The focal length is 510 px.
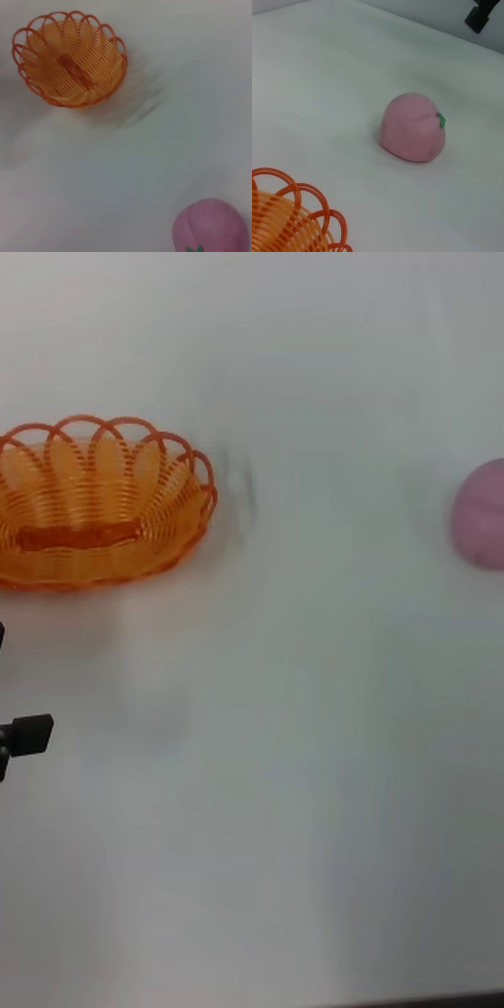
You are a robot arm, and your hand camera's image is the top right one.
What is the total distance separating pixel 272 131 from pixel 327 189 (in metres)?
0.086

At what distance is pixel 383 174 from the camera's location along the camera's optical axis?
0.424 m

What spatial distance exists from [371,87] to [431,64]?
0.141 metres

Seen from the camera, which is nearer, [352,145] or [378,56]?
[352,145]

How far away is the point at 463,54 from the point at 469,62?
3.2 cm

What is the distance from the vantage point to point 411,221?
0.380 m

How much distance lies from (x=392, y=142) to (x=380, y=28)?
357 millimetres

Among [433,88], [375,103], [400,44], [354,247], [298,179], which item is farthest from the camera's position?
[400,44]

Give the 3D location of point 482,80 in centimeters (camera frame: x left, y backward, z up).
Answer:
(-13.8, -67.4, 6.1)

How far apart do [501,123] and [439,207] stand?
199 millimetres

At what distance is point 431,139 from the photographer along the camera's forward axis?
0.434 metres

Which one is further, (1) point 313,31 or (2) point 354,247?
(1) point 313,31

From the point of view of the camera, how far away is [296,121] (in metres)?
0.465

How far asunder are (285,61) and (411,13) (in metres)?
0.327

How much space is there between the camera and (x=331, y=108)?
50.2cm

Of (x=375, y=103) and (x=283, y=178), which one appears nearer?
(x=283, y=178)

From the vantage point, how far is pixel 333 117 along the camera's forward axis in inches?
19.23

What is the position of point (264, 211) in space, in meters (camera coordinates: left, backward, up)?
(0.069, -0.312, -0.051)

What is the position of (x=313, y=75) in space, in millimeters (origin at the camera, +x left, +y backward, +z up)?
(71, -560, 56)

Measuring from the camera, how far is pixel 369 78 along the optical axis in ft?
1.939

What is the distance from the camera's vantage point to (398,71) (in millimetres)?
630

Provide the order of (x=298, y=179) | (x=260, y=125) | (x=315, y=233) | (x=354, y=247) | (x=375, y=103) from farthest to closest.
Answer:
(x=375, y=103) > (x=260, y=125) > (x=298, y=179) > (x=354, y=247) > (x=315, y=233)

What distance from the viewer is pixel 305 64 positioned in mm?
578
